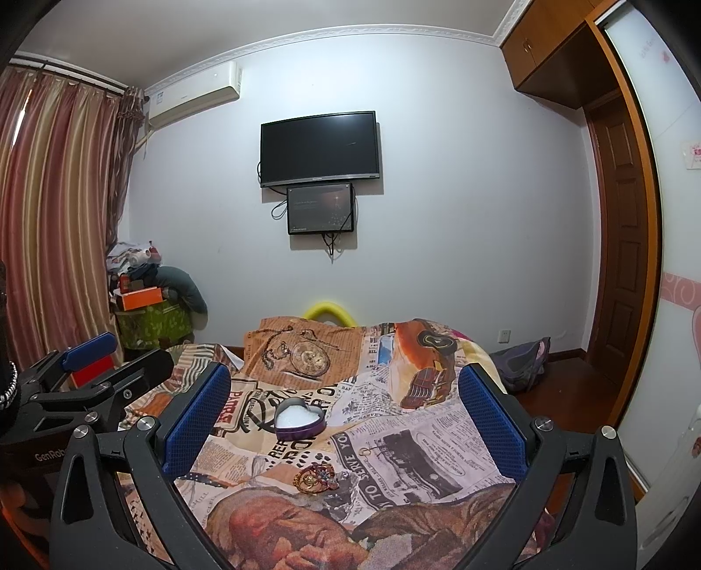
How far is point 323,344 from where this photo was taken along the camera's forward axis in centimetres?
92.1

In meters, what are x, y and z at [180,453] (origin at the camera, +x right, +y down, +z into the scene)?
(-0.053, 0.054, 0.066)

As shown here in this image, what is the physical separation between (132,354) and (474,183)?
2546mm

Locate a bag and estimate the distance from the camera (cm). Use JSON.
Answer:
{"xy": [522, 364], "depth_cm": 132.0}

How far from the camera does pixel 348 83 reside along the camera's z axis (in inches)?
55.28

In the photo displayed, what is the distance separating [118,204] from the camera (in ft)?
5.191

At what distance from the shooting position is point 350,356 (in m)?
0.899

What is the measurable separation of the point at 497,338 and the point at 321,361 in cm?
137.9

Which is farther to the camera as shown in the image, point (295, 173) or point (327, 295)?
point (327, 295)

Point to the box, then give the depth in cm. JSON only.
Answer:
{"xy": [299, 419], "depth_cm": 48.0}

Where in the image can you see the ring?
[366,450]

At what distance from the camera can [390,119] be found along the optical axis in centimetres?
143.3

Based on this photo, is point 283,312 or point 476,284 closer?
point 476,284

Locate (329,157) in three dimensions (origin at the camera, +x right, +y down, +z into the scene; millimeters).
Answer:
(-69, -775, 1455)

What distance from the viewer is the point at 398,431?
427mm

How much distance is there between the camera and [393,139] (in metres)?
1.457

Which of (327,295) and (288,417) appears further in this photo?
(327,295)

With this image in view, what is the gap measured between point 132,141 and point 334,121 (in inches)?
69.79

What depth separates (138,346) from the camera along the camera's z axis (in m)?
1.425

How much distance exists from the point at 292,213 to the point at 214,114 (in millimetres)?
1075
